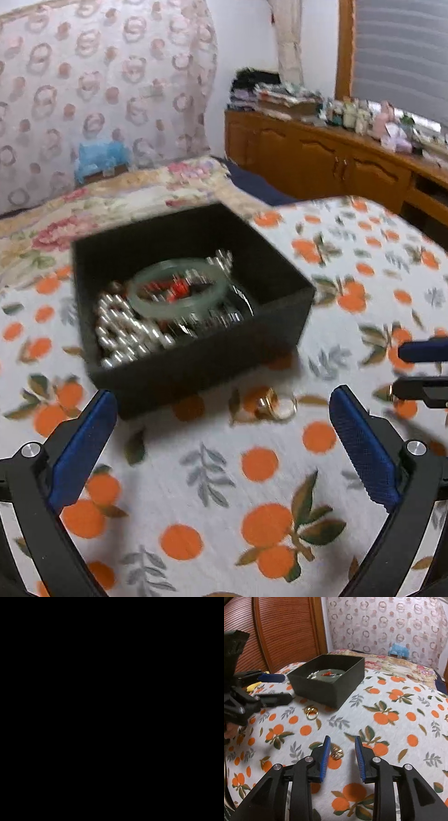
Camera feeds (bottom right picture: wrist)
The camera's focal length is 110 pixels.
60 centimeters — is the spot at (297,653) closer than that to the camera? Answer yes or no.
no

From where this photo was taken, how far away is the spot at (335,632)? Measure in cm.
179.7 centimeters

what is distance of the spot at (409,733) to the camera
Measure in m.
0.131 meters

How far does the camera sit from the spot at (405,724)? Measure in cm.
14.4 centimeters

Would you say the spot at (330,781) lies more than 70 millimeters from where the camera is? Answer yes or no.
yes

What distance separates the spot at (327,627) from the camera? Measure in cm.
175.9 centimeters

